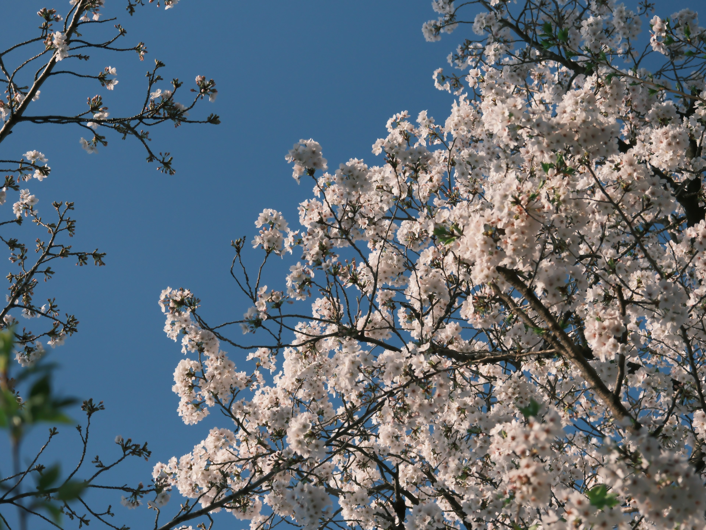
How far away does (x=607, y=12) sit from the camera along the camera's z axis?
7891 millimetres

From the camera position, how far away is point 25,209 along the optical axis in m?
7.12

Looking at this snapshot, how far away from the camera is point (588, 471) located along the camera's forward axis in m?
7.12

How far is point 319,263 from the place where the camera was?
18.4 ft

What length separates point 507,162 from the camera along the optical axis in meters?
5.63

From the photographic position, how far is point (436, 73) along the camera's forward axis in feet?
30.5

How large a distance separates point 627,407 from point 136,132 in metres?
7.78

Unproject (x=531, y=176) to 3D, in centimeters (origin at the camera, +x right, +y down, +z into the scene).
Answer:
(179, -89, 442)

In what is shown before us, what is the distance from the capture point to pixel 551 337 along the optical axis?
150 inches

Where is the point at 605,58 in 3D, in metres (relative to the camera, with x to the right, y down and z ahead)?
(3.17, -2.58, 5.51)

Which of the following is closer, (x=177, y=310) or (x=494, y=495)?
(x=494, y=495)

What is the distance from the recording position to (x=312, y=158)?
5.16 m

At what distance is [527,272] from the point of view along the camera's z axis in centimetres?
427

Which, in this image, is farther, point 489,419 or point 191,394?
point 191,394

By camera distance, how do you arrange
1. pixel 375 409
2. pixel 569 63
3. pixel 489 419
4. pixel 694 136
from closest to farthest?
pixel 375 409
pixel 489 419
pixel 694 136
pixel 569 63

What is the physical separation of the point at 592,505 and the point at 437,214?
3.64 m

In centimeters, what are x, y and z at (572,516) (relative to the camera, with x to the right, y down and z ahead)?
(131, 150, 262)

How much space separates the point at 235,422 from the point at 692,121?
25.3ft

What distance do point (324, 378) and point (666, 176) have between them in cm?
618

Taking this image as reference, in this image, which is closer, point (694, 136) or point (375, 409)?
point (375, 409)

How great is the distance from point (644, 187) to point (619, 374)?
1.78 m

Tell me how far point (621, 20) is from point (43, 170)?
31.1 feet

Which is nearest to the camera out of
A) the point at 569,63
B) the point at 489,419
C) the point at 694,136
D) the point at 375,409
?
the point at 375,409
